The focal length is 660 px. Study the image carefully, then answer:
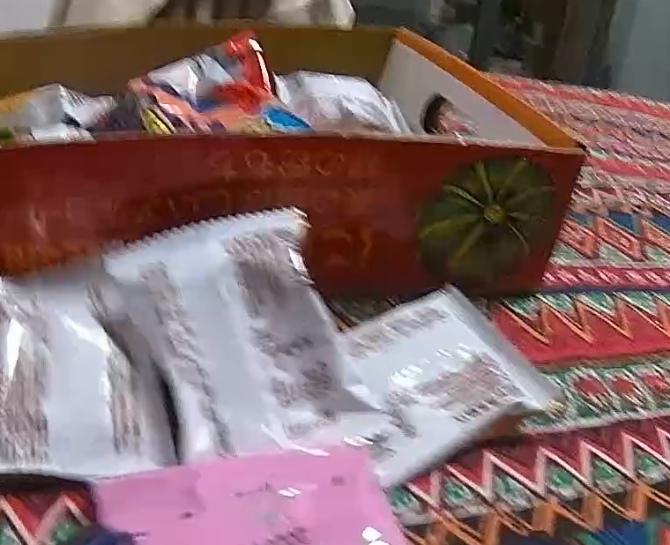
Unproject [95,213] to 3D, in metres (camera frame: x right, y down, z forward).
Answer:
(-0.078, -0.021, 0.207)

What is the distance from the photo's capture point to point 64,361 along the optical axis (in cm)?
16.0

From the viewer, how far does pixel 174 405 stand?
170mm

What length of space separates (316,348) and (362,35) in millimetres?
299

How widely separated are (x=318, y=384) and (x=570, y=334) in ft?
0.406

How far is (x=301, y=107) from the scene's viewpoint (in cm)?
32.8

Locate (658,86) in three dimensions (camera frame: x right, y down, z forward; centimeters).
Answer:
(129.8, -79.3, 236.7)

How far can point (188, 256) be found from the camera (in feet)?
0.609

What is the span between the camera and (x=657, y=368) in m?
0.245

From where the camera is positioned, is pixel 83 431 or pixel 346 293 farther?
pixel 346 293

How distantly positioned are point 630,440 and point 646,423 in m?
0.014

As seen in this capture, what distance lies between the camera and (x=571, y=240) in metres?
0.334

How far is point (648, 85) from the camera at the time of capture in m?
2.365

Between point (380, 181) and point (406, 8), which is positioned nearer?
point (380, 181)

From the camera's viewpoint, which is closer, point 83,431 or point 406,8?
point 83,431

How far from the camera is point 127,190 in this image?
0.672 ft

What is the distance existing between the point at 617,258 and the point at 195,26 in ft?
0.934

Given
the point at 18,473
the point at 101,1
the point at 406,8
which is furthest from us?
the point at 406,8

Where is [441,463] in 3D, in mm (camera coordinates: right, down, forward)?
(32, 56, 187)

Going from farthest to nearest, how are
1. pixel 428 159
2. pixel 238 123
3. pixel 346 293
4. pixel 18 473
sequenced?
pixel 238 123 > pixel 346 293 > pixel 428 159 > pixel 18 473

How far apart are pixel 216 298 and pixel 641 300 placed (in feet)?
0.688

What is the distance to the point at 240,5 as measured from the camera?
1173 millimetres

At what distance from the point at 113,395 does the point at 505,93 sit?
9.08 inches
